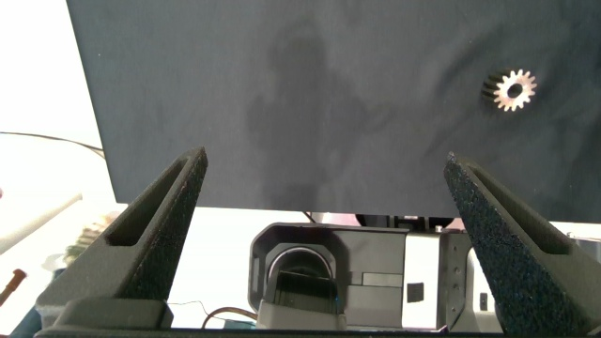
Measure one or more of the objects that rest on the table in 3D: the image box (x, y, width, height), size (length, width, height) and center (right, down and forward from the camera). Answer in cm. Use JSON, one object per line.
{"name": "copper gear", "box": [483, 69, 54, 43], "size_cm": [4.5, 4.1, 2.5], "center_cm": [22.4, -8.4, 32.2]}

